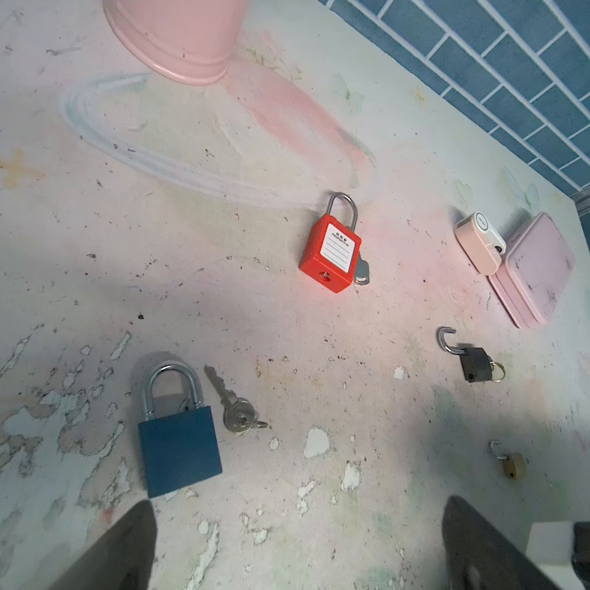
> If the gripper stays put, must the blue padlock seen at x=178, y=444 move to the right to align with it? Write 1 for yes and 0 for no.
1
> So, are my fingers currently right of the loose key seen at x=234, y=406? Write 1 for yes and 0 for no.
1
